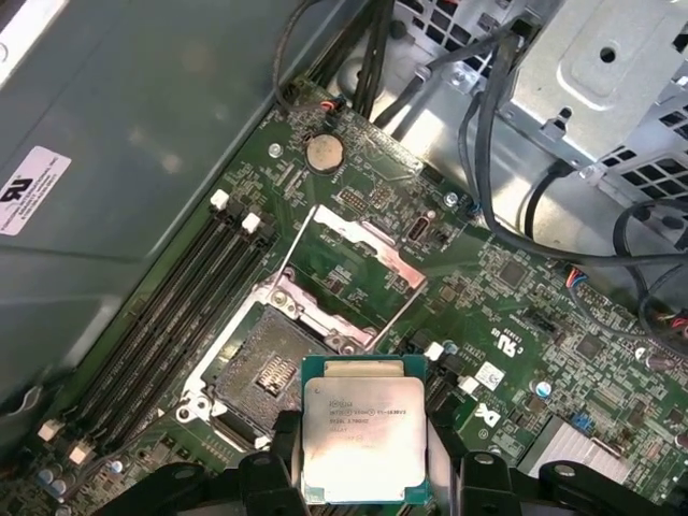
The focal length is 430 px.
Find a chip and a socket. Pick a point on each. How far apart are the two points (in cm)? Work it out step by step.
Chip: pixel (364, 441), depth ≈ 14.9 cm
Socket: pixel (269, 371), depth ≈ 23.1 cm
Difference across the image ≈ 4.7 cm
Depth difference = 23.1 - 14.9 = 8.2 cm
Distance = sqrt(difference across the image^2 + depth difference^2) = sqrt(4.7^2 + 8.2^2) = 9.5 cm
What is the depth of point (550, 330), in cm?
22.4
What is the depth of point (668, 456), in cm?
23.1
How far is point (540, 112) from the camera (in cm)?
15.5
